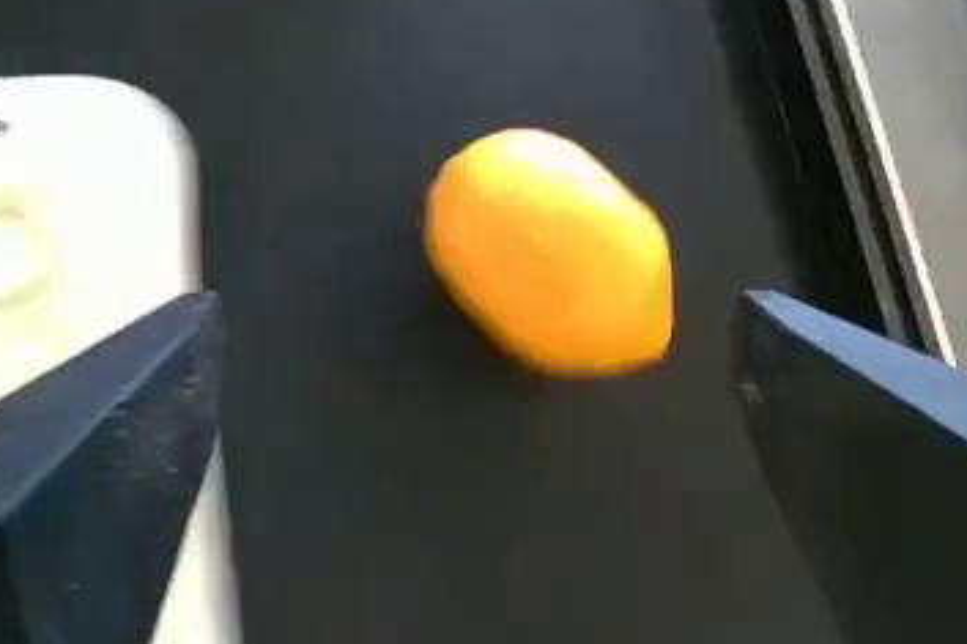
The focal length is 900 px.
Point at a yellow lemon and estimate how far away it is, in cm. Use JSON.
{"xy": [543, 234], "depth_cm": 23.6}
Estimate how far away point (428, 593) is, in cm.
27.1
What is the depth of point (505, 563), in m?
0.28
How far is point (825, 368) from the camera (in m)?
0.09
